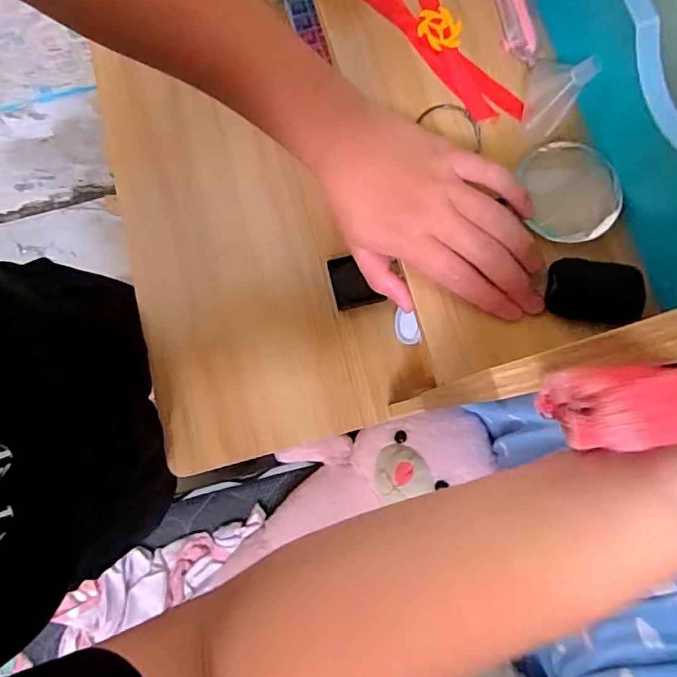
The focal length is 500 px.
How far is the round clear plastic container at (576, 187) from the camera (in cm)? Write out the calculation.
Opposite edges: (526, 191), (622, 191)
True size ≈ 7.1 cm
Apparent size = 622 − 526 = 96 px
Distance from the camera = focal length × true size ÷ apparent size = 500 × 7.1 ÷ 96 = 37.0 cm
